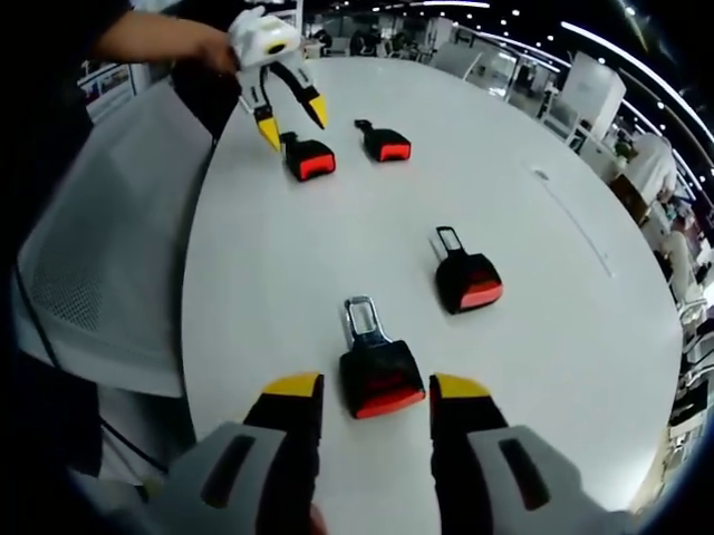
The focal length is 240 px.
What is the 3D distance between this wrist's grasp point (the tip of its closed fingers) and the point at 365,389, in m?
0.010

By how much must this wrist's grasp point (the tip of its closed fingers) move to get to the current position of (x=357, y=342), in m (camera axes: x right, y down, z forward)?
(-0.009, -0.012, 0.036)

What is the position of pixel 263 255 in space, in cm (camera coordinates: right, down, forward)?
(-9.2, -1.5, 20.3)

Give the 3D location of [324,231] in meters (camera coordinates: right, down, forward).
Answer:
(-0.039, -0.040, 0.222)

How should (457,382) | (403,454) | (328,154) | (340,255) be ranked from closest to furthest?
(457,382), (403,454), (340,255), (328,154)

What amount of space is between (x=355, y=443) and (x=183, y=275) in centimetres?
24.6

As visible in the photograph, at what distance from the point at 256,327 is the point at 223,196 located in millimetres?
182

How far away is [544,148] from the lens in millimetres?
470

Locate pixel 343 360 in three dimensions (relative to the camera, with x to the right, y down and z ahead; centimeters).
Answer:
(-1.4, 5.7, 14.6)

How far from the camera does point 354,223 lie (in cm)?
23.0

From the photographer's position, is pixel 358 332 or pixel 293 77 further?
pixel 293 77

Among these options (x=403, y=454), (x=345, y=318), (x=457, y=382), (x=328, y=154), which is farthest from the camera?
(x=328, y=154)

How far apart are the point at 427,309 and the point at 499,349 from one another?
0.241ft

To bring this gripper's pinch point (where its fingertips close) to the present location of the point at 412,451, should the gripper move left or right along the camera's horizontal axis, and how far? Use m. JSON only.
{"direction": "right", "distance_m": 0.029}

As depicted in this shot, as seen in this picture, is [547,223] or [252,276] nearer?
[252,276]

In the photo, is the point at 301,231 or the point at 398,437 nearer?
the point at 398,437

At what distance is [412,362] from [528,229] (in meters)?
0.246

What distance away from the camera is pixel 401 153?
287mm

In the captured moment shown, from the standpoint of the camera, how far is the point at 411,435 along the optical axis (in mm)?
133

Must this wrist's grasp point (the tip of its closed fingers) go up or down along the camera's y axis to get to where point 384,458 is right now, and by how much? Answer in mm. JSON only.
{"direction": "down", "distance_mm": 65}

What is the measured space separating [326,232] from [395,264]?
73 mm

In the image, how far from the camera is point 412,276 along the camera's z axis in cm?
20.1

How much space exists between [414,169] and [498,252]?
155 millimetres

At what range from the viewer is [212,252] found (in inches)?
7.91

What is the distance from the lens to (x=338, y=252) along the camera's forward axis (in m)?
0.210

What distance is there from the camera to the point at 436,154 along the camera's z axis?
1.063ft

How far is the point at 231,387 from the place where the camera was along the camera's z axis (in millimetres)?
140
